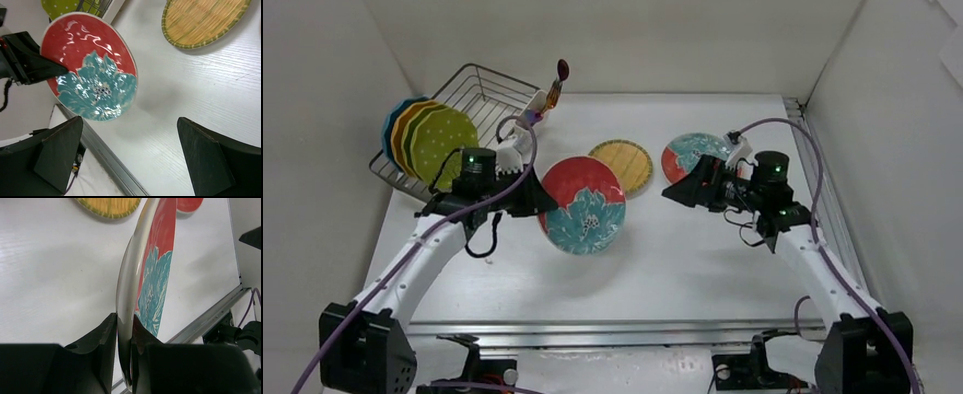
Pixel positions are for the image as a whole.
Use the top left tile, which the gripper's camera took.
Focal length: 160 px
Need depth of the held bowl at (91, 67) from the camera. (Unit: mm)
About 312 mm.
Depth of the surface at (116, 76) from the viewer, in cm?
Looks like 29.9 cm.
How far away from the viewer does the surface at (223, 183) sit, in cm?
I'd say 7.5 cm.
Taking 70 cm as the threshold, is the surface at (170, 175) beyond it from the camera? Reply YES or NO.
NO
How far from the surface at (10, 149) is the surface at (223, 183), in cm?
Roughly 10.0 cm.
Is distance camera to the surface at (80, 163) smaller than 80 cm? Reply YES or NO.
YES
